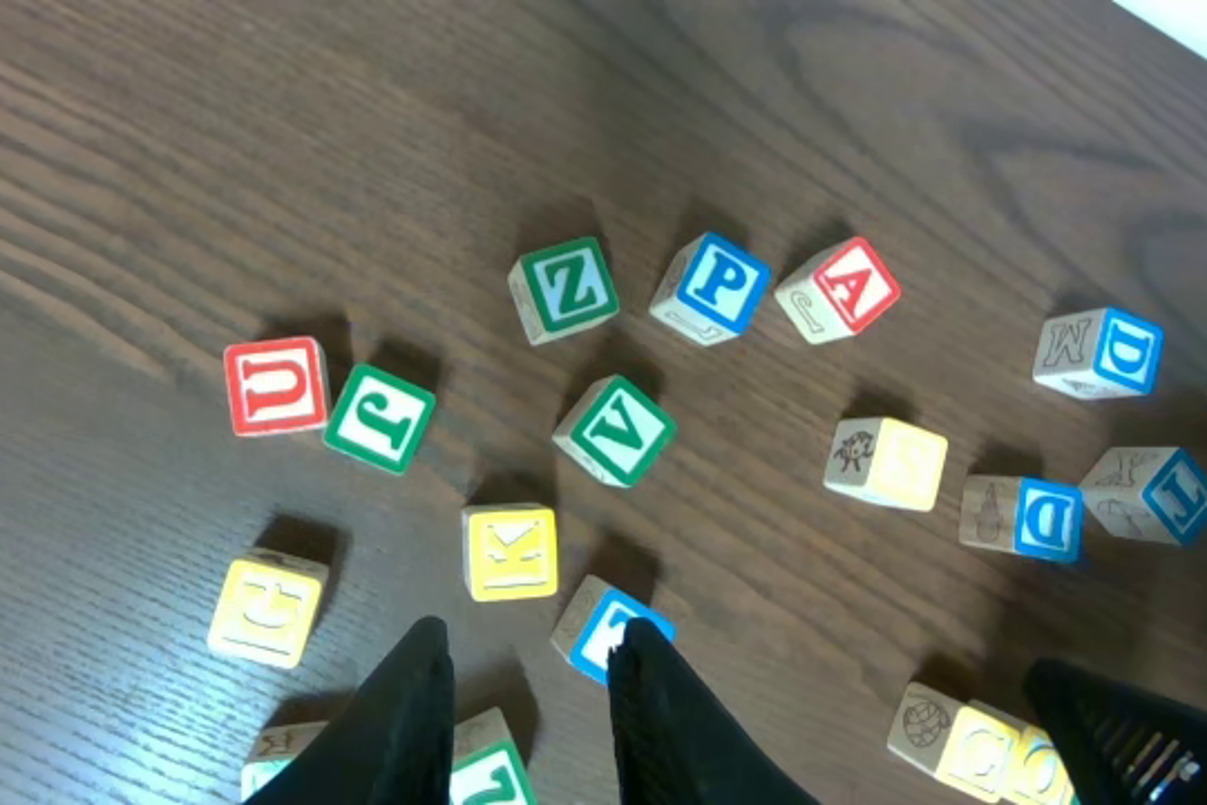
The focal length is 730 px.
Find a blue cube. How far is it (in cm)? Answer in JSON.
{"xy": [597, 638], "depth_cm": 25.5}
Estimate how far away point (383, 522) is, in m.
0.275
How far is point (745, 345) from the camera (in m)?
0.304
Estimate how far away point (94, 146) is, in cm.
26.5
